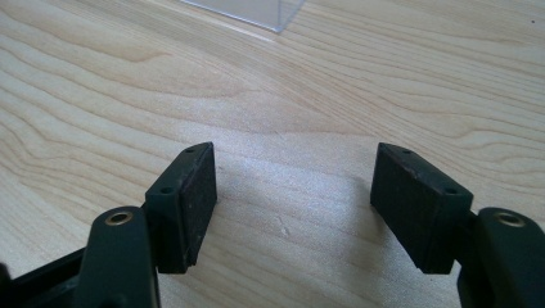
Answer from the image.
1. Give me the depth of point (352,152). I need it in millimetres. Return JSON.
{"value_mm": 118}
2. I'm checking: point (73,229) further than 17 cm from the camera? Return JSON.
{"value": false}
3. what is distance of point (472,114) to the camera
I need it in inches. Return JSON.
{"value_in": 5.0}
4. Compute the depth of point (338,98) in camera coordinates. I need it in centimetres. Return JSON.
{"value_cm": 13.2}
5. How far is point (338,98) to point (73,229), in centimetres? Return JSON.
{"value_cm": 12.1}
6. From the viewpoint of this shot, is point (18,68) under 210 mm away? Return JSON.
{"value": true}
